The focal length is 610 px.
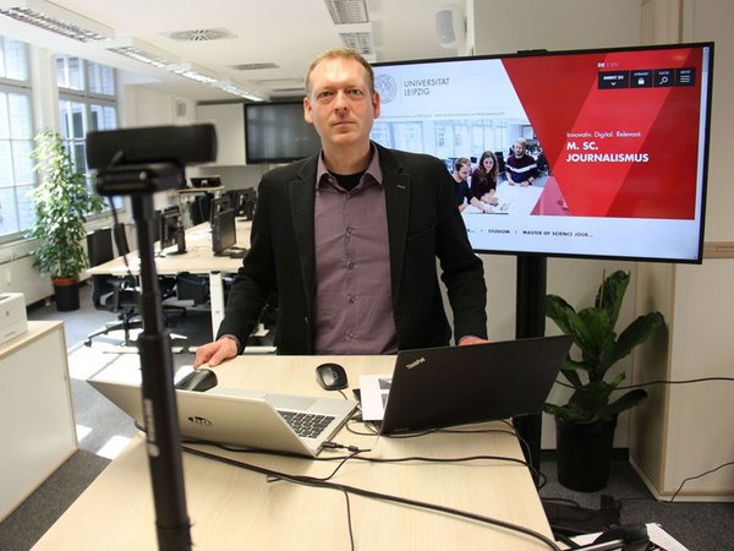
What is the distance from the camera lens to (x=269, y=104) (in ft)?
35.1

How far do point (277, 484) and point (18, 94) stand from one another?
735cm

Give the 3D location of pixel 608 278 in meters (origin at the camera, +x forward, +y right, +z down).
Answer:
(2.78, 1.11, 0.01)

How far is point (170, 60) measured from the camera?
7715 mm

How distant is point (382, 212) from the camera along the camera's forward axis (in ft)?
6.04

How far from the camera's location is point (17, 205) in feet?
22.9

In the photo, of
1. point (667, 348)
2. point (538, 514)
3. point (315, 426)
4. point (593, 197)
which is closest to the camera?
point (538, 514)

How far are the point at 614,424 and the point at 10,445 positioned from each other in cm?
282

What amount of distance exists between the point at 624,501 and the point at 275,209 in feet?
6.82

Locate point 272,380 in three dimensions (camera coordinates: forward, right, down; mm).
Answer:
(1614, -252, 278)

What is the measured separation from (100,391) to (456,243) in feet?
3.60

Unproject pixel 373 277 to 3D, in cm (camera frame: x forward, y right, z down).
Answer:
(183, 2, 1)

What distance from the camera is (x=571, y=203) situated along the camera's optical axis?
183 cm

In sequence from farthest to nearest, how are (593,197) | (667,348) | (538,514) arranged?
(667,348), (593,197), (538,514)

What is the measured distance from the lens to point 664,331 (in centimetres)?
265

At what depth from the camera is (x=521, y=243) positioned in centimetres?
190

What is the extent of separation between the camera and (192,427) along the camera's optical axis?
1249 mm

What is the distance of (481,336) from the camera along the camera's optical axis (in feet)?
5.54

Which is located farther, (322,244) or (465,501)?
(322,244)

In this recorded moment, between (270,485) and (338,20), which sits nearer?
(270,485)

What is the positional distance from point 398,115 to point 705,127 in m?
0.92

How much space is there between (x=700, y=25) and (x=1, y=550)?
3.54 meters
